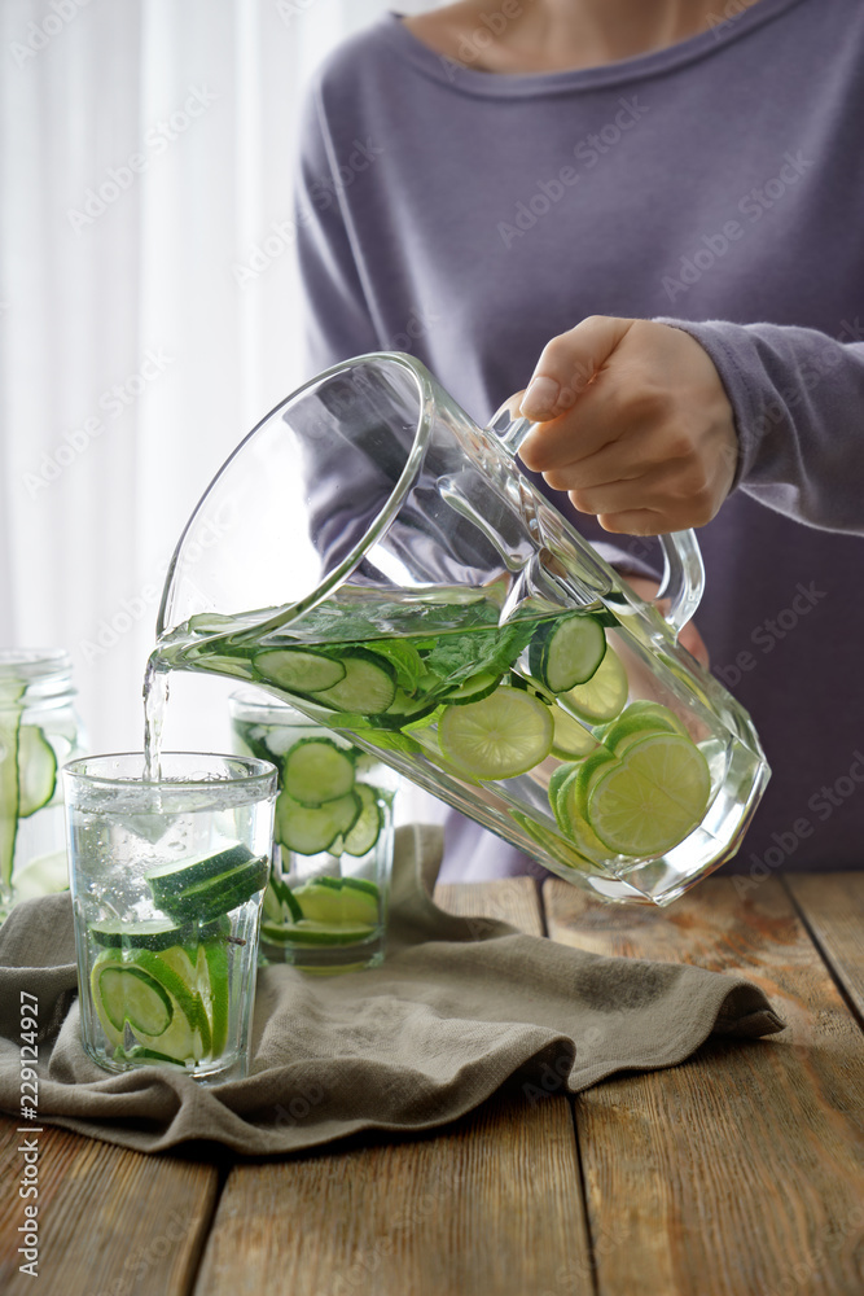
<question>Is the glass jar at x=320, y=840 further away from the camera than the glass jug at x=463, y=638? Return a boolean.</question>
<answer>true</answer>
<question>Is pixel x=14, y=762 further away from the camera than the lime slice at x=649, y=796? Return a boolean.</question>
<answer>true</answer>
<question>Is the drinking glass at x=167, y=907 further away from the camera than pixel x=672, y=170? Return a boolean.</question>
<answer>false</answer>
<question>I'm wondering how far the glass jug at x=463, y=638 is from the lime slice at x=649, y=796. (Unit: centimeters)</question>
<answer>Looks like 10.4 centimeters.</answer>
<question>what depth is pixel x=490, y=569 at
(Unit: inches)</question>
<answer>Around 26.5 inches.</answer>
